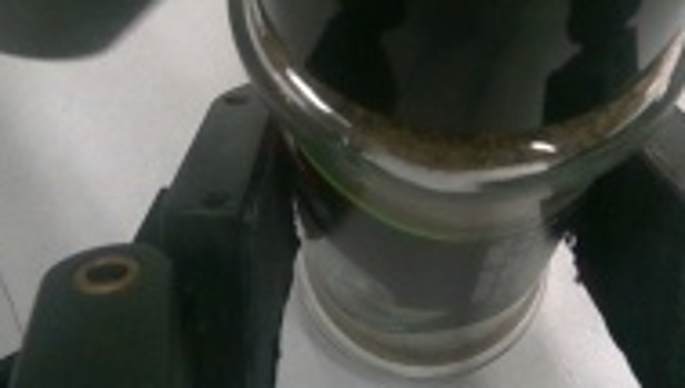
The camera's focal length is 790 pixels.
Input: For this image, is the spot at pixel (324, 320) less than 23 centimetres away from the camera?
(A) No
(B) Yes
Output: (B)
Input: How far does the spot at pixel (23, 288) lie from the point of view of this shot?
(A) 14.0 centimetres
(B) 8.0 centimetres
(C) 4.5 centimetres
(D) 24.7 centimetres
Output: (A)
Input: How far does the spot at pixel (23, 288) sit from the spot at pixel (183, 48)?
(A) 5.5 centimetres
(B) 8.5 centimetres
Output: (A)
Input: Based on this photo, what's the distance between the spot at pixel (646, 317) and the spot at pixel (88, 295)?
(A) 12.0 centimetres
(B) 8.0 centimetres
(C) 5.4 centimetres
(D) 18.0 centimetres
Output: (C)
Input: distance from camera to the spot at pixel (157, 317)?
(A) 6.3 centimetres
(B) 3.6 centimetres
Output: (A)
